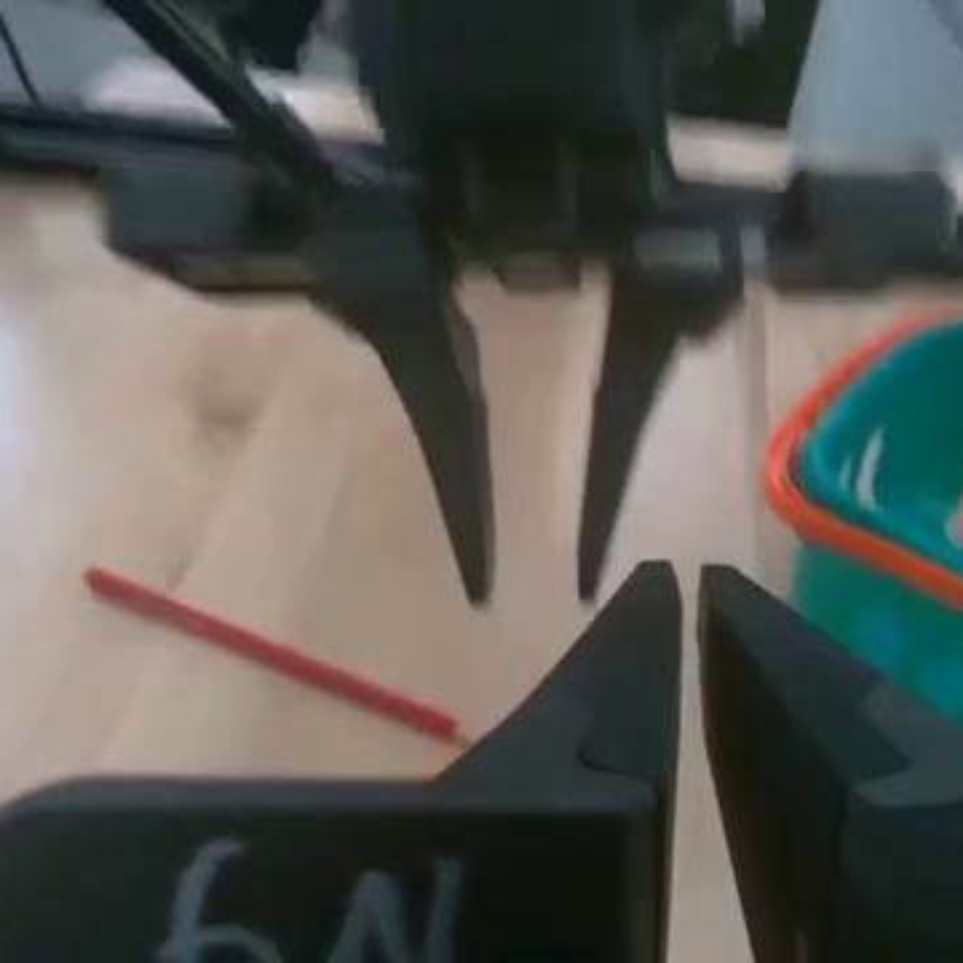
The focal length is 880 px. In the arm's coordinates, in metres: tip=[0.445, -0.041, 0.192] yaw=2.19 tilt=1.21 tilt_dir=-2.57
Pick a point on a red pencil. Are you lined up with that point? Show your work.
Red pencil: pixel (316, 672)
Where the gripper would land if it went straight down: below the image
Gap right in the image ~ -0.092 m
Gap up in the image ~ 0.123 m
Image right, in the arm's axes = (cos(yaw), sin(yaw)) = (cos(2.19), sin(2.19)) = (-0.580, 0.814)
Image up, in the arm's axes = (-sin(yaw), cos(yaw)) = (-0.814, -0.580)
Move = gap right * image right + gap up * image up = -0.092 * (-0.580, 0.814) + 0.123 * (-0.814, -0.580) = (-0.047, -0.146) m
New position = tip + move = (0.445, -0.041) + (-0.047, -0.146) = (0.398, -0.187) m
Distance to move = sqrt((-0.047)**2 + (-0.146)**2) = 0.153 m
Lined up (within 0.02 m)? 0.153 >= 0.02, so no
